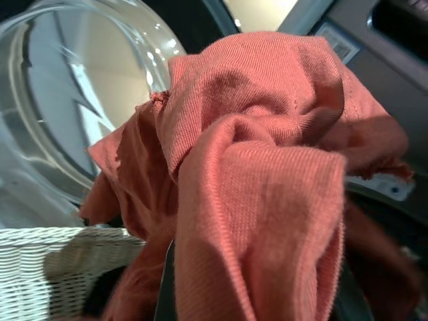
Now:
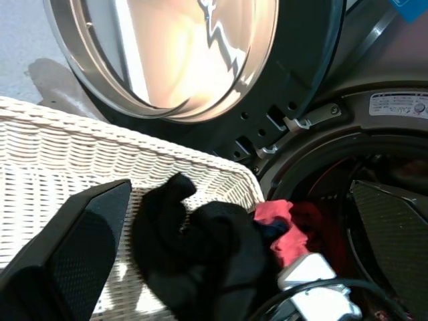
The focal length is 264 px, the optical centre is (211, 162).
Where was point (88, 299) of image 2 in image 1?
on the gripper
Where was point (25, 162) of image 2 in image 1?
out of view
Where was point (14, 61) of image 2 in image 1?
out of view
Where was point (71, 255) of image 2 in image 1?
on the gripper
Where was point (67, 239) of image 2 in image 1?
on the gripper
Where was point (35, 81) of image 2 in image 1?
out of view
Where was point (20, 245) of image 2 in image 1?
out of view
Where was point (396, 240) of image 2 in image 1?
on the gripper
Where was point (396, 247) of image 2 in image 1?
on the gripper
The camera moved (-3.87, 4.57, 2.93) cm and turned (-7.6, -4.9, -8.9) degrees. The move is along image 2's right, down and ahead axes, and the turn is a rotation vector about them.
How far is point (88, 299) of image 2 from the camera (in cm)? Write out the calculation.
Same point in image 1: it moves with the camera, so can't triangulate
Depth by eye ≈ 8.0 cm
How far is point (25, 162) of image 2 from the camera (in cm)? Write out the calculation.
Same point in image 1: out of view, so can't triangulate
Depth by eye ≈ 21.5 cm
